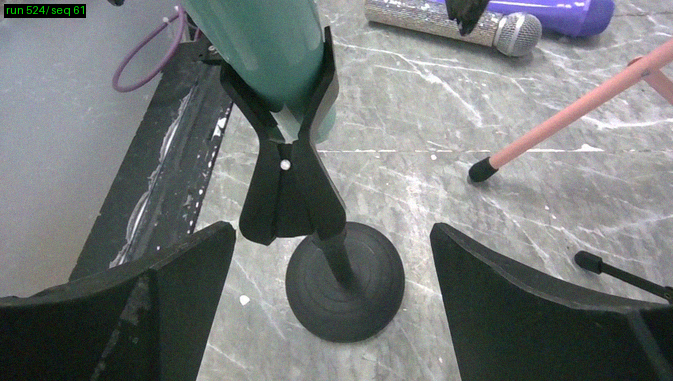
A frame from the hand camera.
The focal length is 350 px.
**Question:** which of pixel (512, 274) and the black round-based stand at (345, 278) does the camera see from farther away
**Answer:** The black round-based stand at (345, 278).

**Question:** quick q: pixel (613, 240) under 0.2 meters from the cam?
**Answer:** No.

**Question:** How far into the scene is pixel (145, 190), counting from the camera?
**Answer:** 0.397 meters.

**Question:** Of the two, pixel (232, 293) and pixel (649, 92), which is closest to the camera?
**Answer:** Pixel (232, 293).

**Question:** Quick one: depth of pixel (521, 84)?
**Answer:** 0.419 meters.

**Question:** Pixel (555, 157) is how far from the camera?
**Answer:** 0.363 meters.

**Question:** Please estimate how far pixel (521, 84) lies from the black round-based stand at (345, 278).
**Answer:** 0.320 meters.

